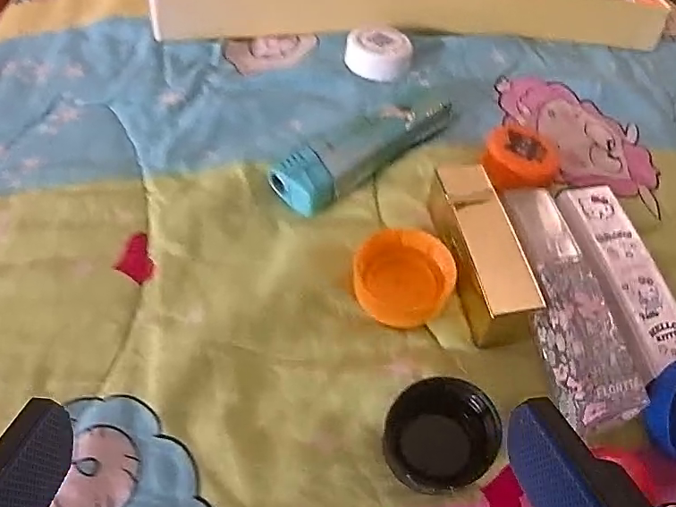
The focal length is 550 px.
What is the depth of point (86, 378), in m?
0.146
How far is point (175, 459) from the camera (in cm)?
13.3
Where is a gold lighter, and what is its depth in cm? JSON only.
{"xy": [500, 297], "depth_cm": 14.7}
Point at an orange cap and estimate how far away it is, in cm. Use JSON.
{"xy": [405, 273], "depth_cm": 16.7}
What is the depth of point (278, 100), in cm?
22.5
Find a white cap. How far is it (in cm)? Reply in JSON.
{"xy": [381, 54], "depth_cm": 23.1}
